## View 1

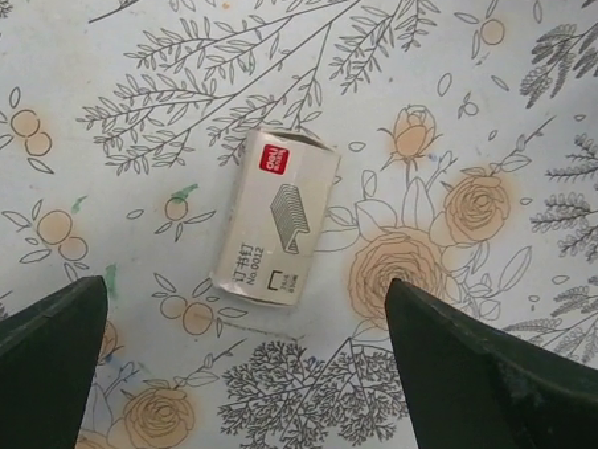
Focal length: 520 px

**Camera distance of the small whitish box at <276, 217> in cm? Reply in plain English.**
The distance between the camera and the small whitish box at <276, 217> comes out to 17.3 cm.

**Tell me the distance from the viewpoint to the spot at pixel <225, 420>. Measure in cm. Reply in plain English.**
The range from the camera to the spot at pixel <225, 420> is 20.0 cm.

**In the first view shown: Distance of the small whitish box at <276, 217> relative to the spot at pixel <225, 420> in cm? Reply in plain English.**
The distance from the spot at pixel <225, 420> to the small whitish box at <276, 217> is 8.6 cm.

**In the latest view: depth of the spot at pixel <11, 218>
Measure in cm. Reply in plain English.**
By my estimate, the spot at pixel <11, 218> is 17.2 cm from the camera.

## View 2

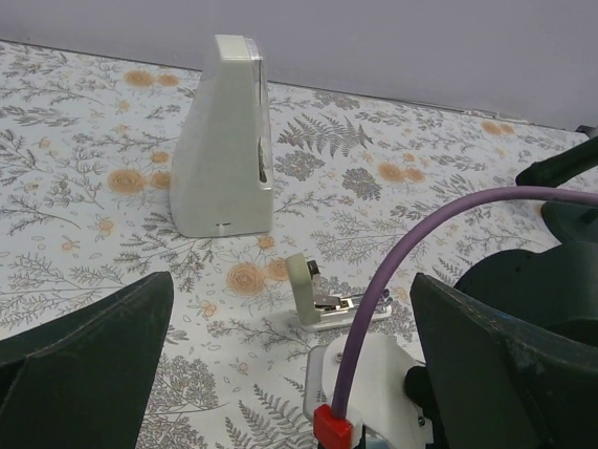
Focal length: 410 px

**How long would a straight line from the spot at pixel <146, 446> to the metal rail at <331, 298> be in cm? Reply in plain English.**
From the spot at pixel <146, 446> to the metal rail at <331, 298> it is 20.1 cm.

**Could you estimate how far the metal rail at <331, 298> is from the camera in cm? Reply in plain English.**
From the viewpoint of this photo, the metal rail at <331, 298> is 39.9 cm away.

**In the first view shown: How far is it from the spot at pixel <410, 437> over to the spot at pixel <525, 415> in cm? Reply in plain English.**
A string stretched from the spot at pixel <410, 437> to the spot at pixel <525, 415> would measure 15.2 cm.

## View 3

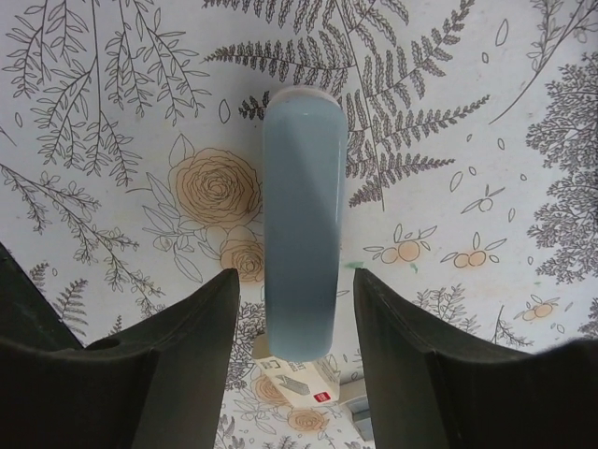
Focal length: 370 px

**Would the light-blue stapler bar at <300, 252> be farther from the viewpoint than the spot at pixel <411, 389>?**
yes

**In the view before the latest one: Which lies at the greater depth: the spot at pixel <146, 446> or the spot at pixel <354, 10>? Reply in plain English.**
Comparing the spot at pixel <146, 446> with the spot at pixel <354, 10>, the object at greater depth is the spot at pixel <354, 10>.

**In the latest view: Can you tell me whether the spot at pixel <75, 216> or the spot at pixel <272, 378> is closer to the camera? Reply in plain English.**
In the depth comparison of the spot at pixel <75, 216> and the spot at pixel <272, 378>, the closer one is the spot at pixel <75, 216>.

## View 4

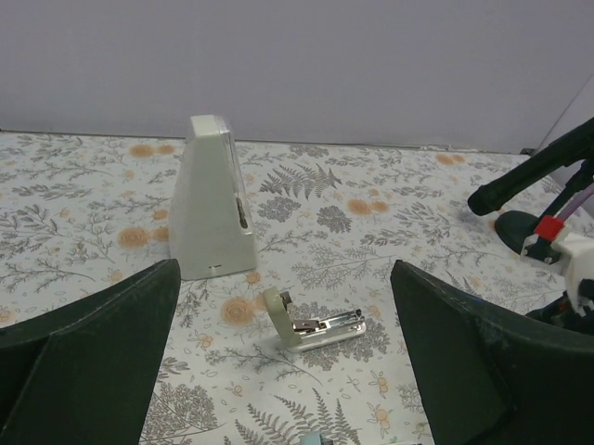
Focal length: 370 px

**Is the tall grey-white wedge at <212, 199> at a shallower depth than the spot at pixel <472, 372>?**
no

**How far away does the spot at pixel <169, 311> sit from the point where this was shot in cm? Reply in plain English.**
Relative to the camera, the spot at pixel <169, 311> sits at a depth of 13.8 cm.

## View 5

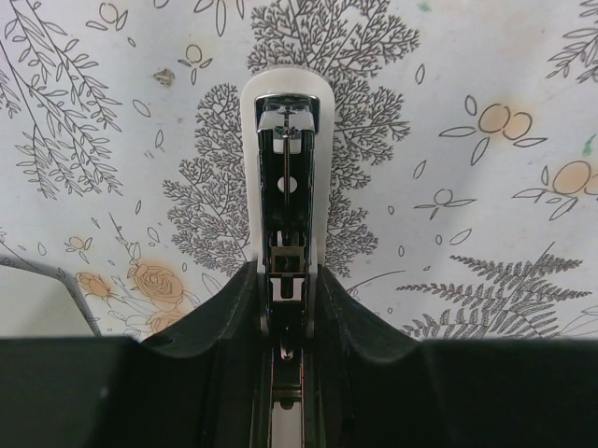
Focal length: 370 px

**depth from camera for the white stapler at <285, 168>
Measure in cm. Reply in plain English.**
The depth at the white stapler at <285, 168> is 10.2 cm.

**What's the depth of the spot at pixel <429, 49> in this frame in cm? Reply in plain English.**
Seen from the camera, the spot at pixel <429, 49> lies at a depth of 10.7 cm.

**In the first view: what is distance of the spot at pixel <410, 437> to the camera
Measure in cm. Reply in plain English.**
The camera sees the spot at pixel <410, 437> at a depth of 21.8 cm.

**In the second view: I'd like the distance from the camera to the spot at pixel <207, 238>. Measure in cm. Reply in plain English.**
In camera coordinates, the spot at pixel <207, 238> has a depth of 44.9 cm.

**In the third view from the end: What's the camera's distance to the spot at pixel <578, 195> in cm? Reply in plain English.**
Measured from the camera, the spot at pixel <578, 195> is 16.9 cm away.

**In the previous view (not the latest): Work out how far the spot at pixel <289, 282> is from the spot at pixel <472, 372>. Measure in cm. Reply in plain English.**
As the crow flies, the spot at pixel <289, 282> to the spot at pixel <472, 372> is 40.7 cm.

